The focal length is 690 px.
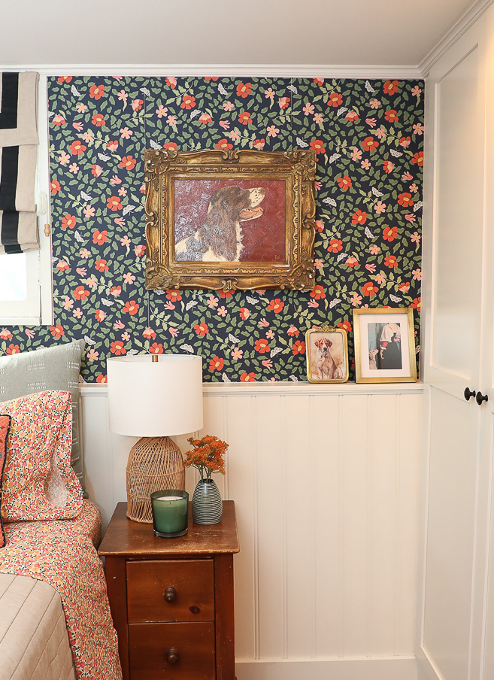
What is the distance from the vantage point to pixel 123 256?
2.68m

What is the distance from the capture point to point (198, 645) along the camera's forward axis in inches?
86.1

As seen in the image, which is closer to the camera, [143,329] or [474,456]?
[474,456]

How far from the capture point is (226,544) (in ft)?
7.20

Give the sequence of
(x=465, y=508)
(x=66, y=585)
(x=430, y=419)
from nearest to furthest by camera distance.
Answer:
(x=66, y=585)
(x=465, y=508)
(x=430, y=419)

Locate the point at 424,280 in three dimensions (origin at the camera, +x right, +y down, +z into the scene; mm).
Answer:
(689, -230, 2728)

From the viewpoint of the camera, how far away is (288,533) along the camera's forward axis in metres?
2.71

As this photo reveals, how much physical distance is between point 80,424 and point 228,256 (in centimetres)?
87

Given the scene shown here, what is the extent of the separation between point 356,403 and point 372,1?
54.6 inches

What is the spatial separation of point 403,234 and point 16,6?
5.16 feet

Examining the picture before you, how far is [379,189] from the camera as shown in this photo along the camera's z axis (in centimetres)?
275

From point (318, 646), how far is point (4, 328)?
1785 mm

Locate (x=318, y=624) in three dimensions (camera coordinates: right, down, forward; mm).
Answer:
(289, 1149, 2728)

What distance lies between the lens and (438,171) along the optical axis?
2.56m

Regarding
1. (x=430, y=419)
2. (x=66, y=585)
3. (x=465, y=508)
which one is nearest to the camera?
(x=66, y=585)

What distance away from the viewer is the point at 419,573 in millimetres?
2714

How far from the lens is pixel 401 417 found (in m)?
2.72

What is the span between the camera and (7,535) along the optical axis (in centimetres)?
210

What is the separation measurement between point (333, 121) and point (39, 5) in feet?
3.79

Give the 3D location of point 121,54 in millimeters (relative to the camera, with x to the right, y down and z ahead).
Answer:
(-453, -1023, 2523)

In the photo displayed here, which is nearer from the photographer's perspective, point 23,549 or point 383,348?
point 23,549

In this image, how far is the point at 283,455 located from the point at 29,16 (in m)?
1.75

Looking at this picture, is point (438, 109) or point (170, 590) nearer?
point (170, 590)
